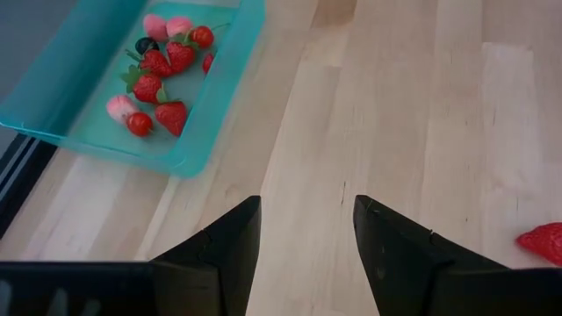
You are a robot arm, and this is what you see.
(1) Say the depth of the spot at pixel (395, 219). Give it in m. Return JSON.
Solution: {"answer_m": 0.083}
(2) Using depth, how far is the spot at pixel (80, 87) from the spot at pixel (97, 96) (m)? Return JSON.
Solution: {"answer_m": 0.019}
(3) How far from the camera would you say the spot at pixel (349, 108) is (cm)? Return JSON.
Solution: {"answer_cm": 28.8}
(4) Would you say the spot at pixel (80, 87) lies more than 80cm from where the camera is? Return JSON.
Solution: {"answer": false}
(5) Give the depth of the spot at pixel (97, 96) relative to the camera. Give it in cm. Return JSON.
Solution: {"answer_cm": 33.5}
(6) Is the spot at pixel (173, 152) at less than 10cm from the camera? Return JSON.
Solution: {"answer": false}
